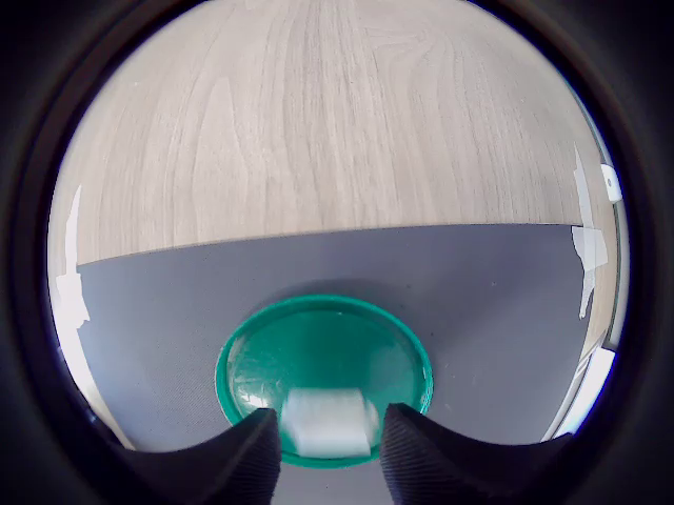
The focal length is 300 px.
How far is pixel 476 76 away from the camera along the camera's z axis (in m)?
0.105

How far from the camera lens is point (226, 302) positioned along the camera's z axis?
0.103 m

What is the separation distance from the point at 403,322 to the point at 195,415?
0.354 feet

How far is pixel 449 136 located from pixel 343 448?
145 mm

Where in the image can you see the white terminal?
(329,423)

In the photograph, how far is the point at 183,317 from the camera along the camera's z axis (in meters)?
0.101

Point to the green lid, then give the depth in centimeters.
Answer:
(324, 364), 10.5 centimeters

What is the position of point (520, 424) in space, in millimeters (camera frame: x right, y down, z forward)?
(128, 117, 123)

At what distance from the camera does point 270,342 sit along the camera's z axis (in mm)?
103

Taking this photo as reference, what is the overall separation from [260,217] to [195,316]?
0.047 meters

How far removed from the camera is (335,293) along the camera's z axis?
0.106 meters

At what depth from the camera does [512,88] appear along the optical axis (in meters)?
0.108

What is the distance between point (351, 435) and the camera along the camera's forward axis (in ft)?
0.353

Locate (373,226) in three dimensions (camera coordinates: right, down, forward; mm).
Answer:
(12, -12, 105)

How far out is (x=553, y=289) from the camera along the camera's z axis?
116 mm

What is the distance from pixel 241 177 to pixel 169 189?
0.034 metres
